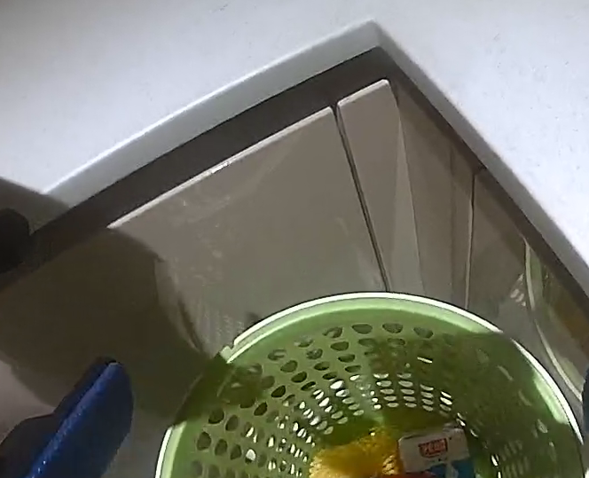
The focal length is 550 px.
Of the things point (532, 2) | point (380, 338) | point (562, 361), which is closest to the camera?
point (532, 2)

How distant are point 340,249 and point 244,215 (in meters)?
0.112

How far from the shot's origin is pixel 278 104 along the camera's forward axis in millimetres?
292

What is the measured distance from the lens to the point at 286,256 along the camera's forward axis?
1.330 ft

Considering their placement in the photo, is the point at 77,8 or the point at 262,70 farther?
the point at 77,8

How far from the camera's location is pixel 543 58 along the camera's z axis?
217 mm

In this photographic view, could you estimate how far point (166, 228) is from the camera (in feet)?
1.070

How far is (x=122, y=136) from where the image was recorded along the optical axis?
259 mm

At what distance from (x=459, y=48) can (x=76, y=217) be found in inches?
8.63

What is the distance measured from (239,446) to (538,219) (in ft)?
1.020

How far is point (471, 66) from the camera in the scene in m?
0.224

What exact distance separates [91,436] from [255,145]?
0.232m

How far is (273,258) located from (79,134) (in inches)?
6.96

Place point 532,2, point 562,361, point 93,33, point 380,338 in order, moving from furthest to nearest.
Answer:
point 380,338, point 93,33, point 562,361, point 532,2

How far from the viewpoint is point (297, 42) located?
259 millimetres

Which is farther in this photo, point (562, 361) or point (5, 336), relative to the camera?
point (5, 336)

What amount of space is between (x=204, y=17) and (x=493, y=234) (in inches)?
7.98

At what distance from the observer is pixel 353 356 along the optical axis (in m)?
0.416

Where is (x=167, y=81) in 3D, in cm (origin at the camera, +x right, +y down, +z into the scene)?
(-6.7, -8.1, 27.0)

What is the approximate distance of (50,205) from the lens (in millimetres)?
260

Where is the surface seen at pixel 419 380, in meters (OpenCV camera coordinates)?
(0.103, 0.120, 0.442)

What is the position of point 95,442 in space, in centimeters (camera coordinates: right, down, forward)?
(-4.0, 4.0, 9.7)
